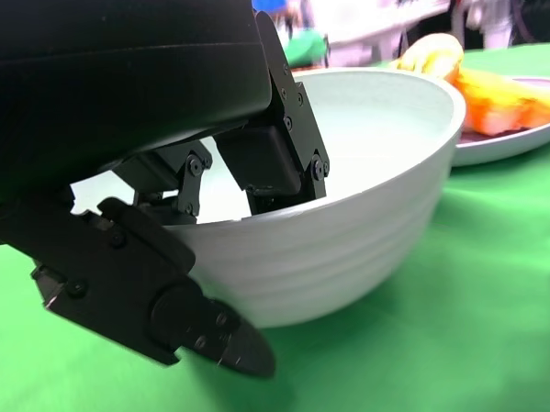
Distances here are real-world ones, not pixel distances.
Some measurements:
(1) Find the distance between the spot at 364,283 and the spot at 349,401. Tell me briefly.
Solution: Around 50 mm.
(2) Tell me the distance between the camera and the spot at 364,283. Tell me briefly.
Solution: About 152 mm from the camera.
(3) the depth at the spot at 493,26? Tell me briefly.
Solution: 2231 mm from the camera.
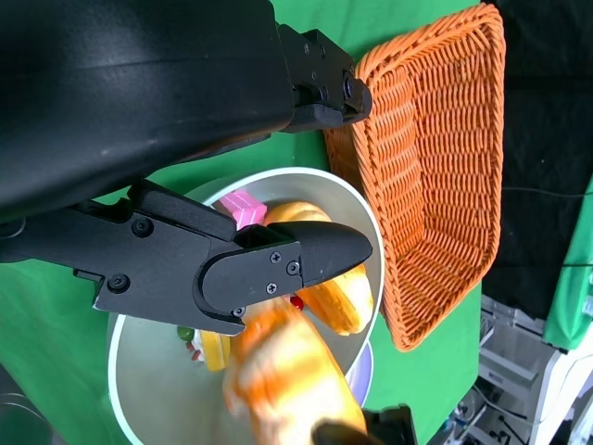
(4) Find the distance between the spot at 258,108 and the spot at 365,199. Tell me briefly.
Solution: Around 213 mm.
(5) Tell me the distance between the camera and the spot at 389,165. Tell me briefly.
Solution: About 384 mm from the camera.
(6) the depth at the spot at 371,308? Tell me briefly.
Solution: 256 mm from the camera.
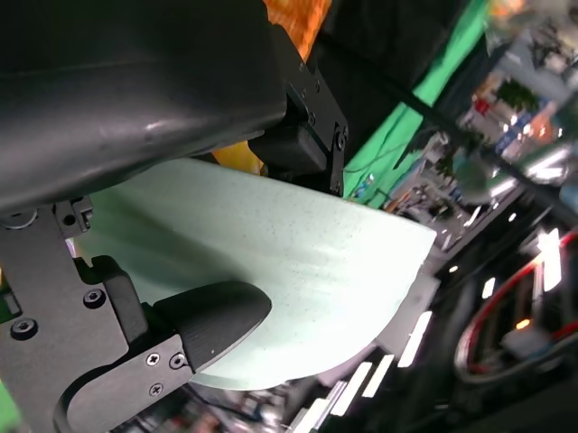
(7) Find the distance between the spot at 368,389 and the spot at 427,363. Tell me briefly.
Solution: Around 916 mm.
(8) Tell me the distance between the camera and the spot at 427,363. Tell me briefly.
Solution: About 4968 mm from the camera.
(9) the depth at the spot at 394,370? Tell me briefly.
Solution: 5241 mm from the camera.
